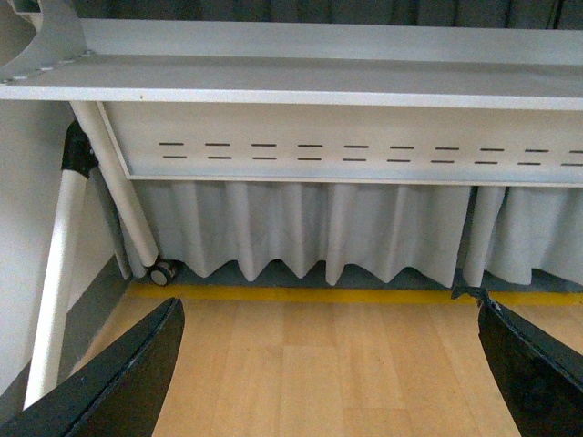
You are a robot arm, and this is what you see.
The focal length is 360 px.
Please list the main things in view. Shelf, tubular poles, curtain, caster wheel, floor
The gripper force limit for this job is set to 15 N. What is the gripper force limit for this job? 15 N
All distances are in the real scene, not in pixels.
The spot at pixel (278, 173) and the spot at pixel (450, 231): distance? ~41.0 cm
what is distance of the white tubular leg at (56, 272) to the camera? ~58.3 cm
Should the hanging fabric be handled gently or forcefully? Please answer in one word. Gently
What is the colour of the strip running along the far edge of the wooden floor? The strip is yellow.
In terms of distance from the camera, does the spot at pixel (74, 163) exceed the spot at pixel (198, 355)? no
